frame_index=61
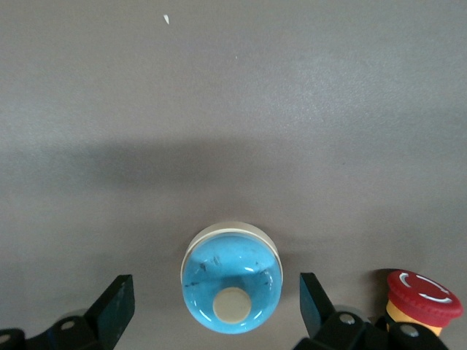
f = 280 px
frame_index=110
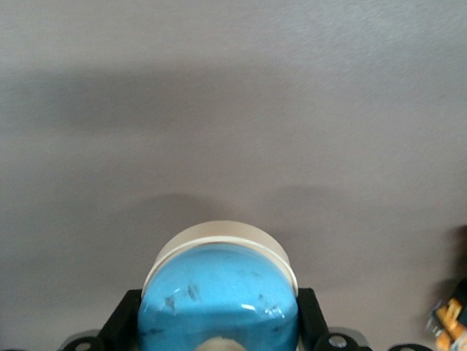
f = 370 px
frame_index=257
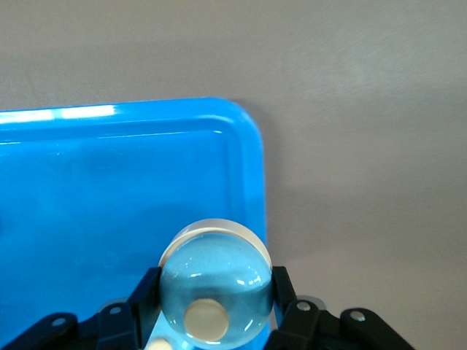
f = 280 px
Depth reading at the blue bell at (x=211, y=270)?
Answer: The camera is 12.7 centimeters from the blue bell at (x=211, y=270).
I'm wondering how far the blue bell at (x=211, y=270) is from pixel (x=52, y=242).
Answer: I'd say 19.5 centimeters.
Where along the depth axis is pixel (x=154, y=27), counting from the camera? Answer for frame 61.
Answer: I'd estimate 16.3 centimeters.
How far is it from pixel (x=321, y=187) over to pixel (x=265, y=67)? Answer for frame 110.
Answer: 6.9 centimeters
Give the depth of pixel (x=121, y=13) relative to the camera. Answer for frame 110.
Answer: 17.6 centimeters, roughly.
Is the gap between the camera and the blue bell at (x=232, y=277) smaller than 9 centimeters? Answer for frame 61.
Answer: no
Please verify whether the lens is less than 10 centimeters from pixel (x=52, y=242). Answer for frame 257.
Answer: no
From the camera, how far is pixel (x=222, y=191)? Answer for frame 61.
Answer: Close to 17.9 centimeters.
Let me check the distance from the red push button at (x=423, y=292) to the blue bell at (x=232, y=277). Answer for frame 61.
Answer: About 11.2 centimeters.
